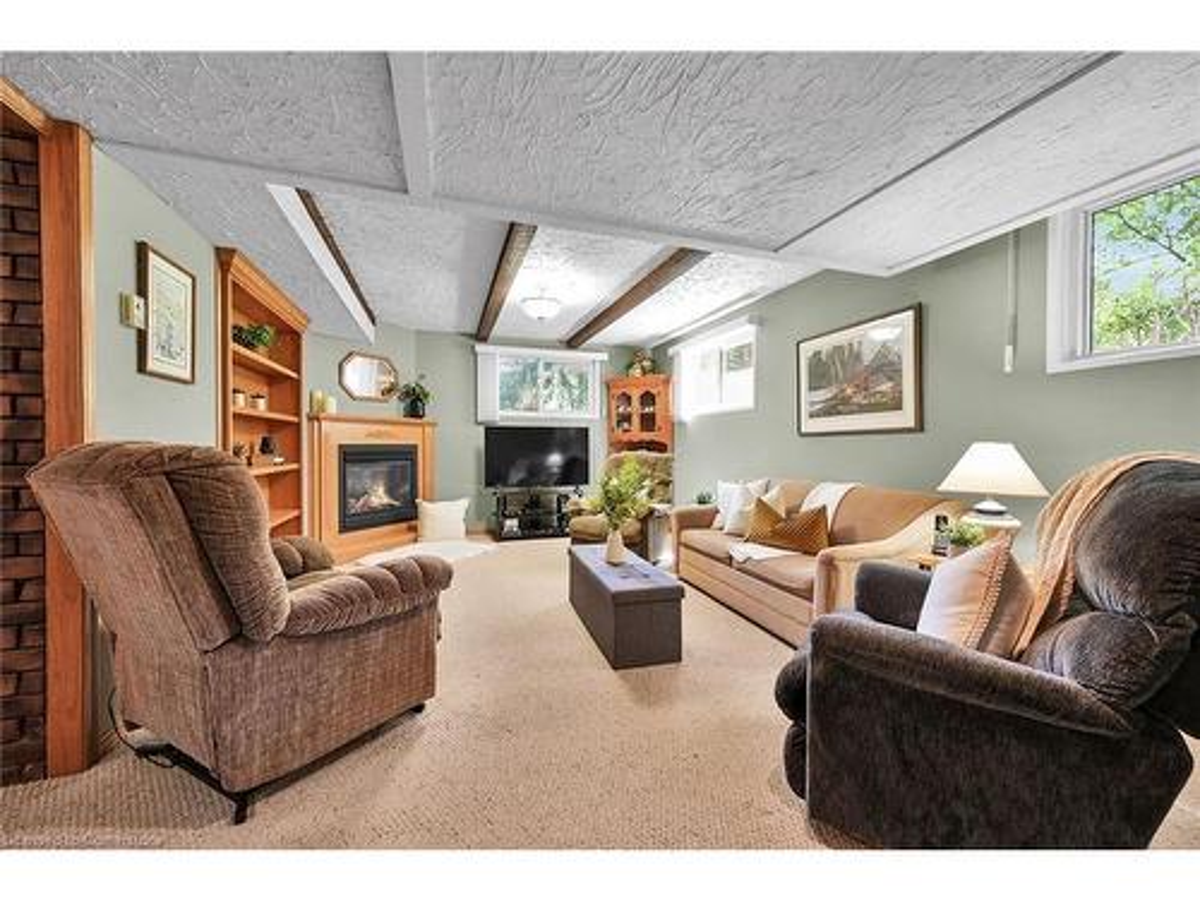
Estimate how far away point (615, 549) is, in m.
2.785
